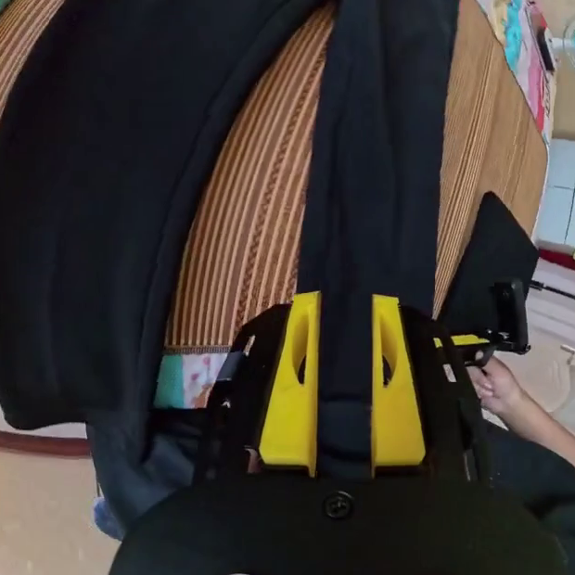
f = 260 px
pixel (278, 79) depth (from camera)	20.8 cm.
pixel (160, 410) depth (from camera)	25.6 cm.
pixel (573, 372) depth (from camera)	117.2 cm.
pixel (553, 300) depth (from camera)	136.2 cm.
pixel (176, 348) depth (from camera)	25.6 cm.
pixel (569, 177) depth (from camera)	99.1 cm.
